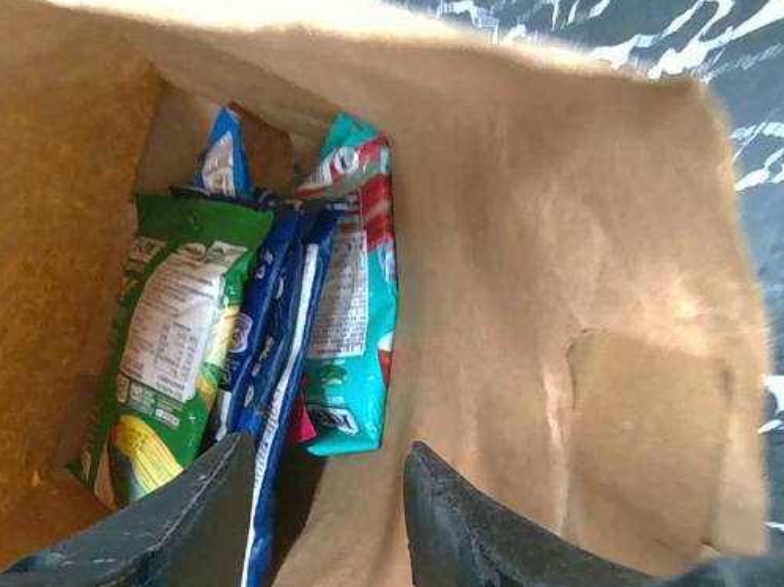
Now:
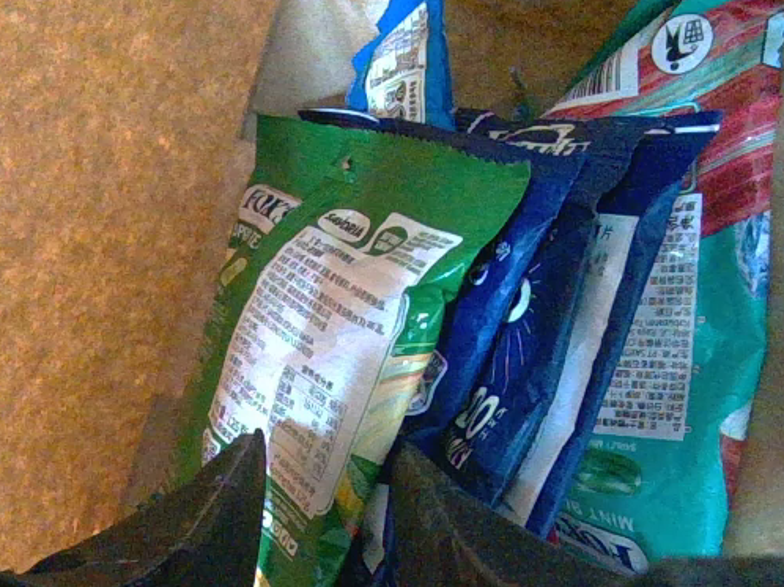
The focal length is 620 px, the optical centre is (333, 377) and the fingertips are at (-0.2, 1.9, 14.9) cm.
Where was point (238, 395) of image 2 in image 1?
[138, 348]
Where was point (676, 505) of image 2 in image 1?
[361, 387]
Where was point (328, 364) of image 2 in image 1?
[187, 318]
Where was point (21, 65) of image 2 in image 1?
out of view
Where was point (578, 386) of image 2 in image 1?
[302, 327]
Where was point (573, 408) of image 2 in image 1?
[300, 337]
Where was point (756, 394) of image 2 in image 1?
[394, 327]
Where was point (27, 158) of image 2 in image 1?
[2, 214]
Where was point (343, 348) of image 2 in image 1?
[194, 309]
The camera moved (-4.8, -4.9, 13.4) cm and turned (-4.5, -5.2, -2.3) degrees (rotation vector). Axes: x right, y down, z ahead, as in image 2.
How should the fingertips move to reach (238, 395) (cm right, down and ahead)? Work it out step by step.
Same point in image 1: (138, 348)
Lens distortion: small
With the camera's turn undone = (138, 348) rotated by (4.5, 5.2, 2.3) degrees = (199, 294)
Shift in y = 294 - 395 = -101 px
Pixels from centre = 294 - 377 = -83 px
Depth = (focal length * move down - pixels from centre * move ahead) / shift = (620 * (-4.9) - (-83) * 13.4) / (-101) = (-3038 - (-1112.2)) / (-101) = -1925.8 / (-101) = 19.1 cm
Right of the camera = (x - centre x) * depth / focal length = (238 - 333) * 19.1 / 620 = -2.9 cm
Down from the camera = (y - centre y) * depth / focal length = (395 - 377) * 19.1 / 620 = 0.6 cm
Offset = (right, down, depth) - fingertips = (-2.9, 0.6, 19.1) - (-0.2, 1.9, 14.9) = (-2.7, -1.3, 4.2) cm
Would closing now pinch that exact spot? no
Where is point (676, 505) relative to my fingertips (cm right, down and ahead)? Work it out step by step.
Same point in image 1: (361, 387)
Lens distortion: small
With the camera's turn undone = (361, 387) rotated by (4.5, 5.2, 2.3) degrees = (418, 340)
Shift in x = 418 - 676 = -258 px
Pixels from centre = 418 - 333 = 85 px
Depth = (focal length * move right - pixels from centre * move ahead) / shift = (620 * (-4.8) - 85 * 13.4) / (-258) = (-2976 - 1139) / (-258) = -4115 / (-258) = 15.9 cm
Right of the camera: about 8.9 cm
Down from the camera: about 3.4 cm
Offset = (right, down, depth) - fingertips = (8.9, 3.4, 15.9) - (-0.2, 1.9, 14.9) = (9.1, 1.5, 1.0) cm
Would closing now pinch that exact spot? no
